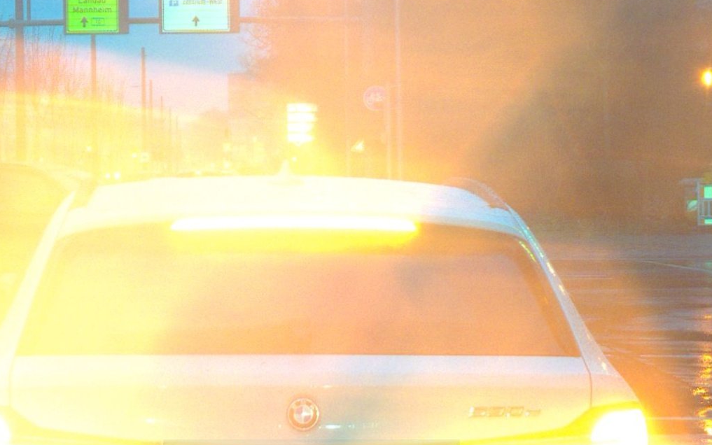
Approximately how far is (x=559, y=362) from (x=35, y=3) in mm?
65140

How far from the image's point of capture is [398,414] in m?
5.20

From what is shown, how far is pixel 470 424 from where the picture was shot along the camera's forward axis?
5.20 meters

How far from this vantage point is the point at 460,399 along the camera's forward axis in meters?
5.21

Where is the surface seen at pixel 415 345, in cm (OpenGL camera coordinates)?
(13, -26, -522)

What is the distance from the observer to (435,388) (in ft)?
17.1

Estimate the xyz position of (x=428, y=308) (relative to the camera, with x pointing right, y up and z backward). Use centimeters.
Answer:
(16, -19, -526)

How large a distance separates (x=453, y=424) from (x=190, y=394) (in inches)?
22.5

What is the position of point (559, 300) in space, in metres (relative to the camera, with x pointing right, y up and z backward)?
(0.44, -0.17, -5.28)

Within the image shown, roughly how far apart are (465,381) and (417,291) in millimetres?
230

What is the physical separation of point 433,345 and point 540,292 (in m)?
0.27

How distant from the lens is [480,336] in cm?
522

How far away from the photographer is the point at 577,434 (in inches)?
207

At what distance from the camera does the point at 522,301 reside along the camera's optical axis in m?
5.30

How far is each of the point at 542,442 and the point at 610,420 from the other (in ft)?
0.51

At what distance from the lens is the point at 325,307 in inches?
206

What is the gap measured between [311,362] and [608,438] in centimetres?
67

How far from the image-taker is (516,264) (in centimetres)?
517
